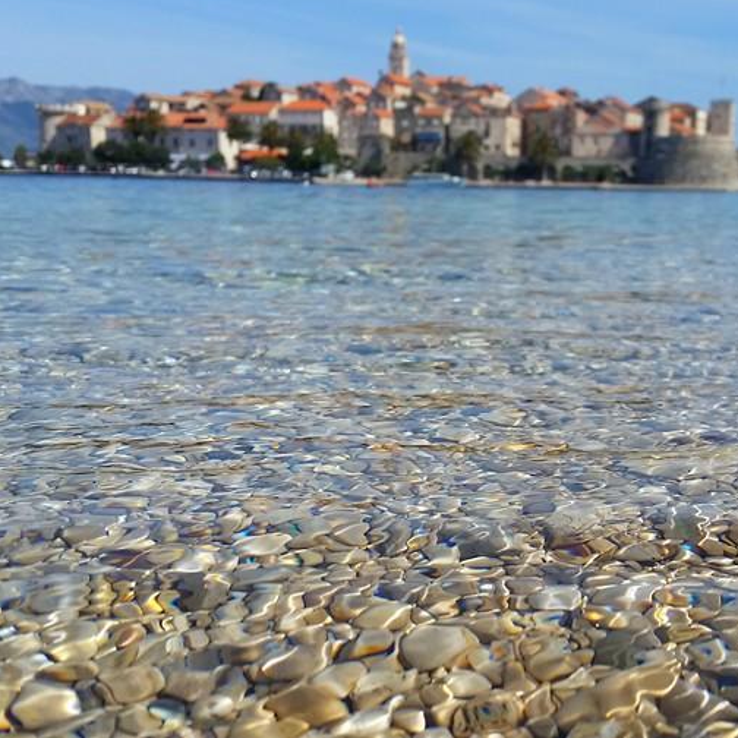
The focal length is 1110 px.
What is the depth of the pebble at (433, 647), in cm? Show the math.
Endpoints: (399, 654), (475, 637)
True span ≈ 17.2 cm
Apparent span = √((475 - 399)² + (654 - 637)²) = 78 px
Depth = focal length · true span / apparent span = 1110 · 17.2 / 78 = 244.8 cm
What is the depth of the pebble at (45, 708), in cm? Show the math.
Endpoints: (9, 708), (82, 707)
True span ≈ 14.1 cm
Apparent span = √((82 - 9)² + (708 - 707)²) = 73 px
Depth = focal length · true span / apparent span = 1110 · 14.1 / 73 = 214.4 cm
